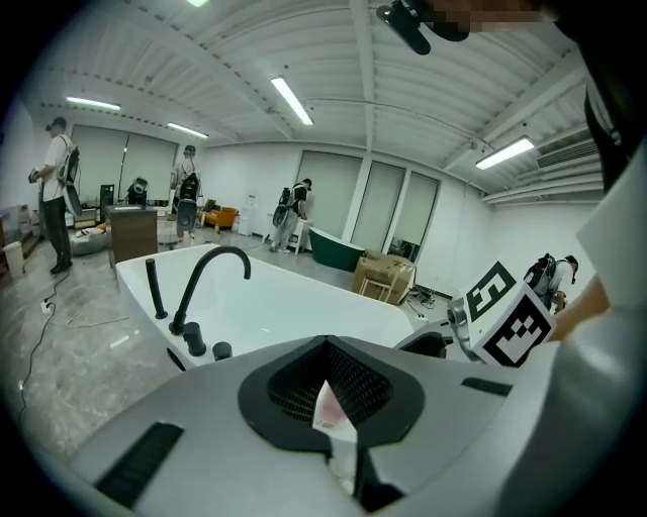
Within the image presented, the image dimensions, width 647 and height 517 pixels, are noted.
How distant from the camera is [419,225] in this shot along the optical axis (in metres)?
3.17

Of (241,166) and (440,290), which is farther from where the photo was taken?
(241,166)

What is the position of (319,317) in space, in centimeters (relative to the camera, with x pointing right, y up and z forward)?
(-1.9, -38.7, 97.1)

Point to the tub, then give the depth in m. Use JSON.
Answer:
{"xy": [272, 302], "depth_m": 1.007}

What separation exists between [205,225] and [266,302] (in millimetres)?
4396

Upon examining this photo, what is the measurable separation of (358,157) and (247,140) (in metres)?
3.19

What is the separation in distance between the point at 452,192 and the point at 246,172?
5.41 metres

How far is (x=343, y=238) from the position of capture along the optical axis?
3.63 metres

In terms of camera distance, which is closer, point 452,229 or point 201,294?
point 201,294

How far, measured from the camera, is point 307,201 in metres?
3.70

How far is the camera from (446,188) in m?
2.72

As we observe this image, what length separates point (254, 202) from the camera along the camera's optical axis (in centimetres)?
391.0

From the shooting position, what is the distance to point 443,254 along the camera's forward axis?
119.80 inches

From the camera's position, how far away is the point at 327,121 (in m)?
2.48

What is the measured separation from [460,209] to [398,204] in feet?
4.94

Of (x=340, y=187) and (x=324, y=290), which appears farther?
(x=340, y=187)

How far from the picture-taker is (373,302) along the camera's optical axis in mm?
907

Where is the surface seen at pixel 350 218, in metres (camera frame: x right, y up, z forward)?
(0.642, 0.953, 3.479)
